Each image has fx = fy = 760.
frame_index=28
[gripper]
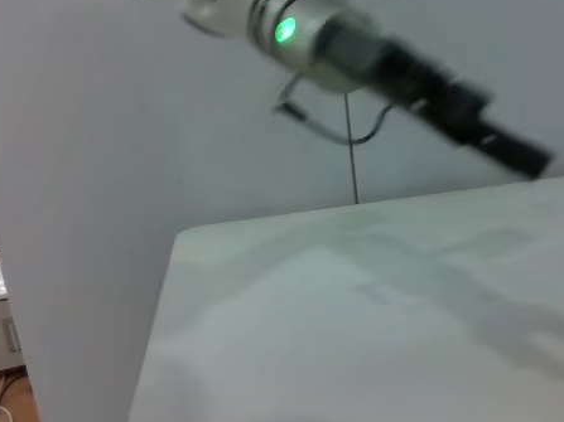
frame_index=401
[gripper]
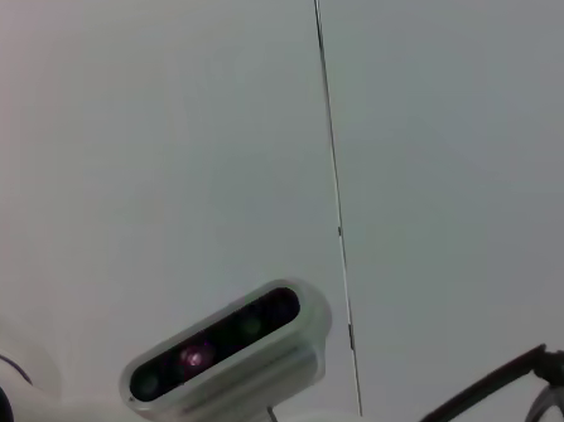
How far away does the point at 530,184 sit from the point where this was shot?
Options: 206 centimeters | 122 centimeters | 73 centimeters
73 centimeters
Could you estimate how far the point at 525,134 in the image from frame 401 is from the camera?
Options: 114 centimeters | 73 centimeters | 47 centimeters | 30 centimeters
73 centimeters
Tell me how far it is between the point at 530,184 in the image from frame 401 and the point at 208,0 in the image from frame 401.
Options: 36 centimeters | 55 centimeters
36 centimeters
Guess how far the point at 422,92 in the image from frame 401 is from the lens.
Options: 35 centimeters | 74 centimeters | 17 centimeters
74 centimeters
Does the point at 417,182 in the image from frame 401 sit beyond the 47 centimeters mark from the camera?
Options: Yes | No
Yes
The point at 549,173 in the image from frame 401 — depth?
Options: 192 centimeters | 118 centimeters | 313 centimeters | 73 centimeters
73 centimeters
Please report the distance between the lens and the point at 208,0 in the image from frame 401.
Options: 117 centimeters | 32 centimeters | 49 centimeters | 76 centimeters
76 centimeters
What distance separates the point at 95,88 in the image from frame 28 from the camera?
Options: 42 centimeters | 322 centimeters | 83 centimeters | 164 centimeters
83 centimeters
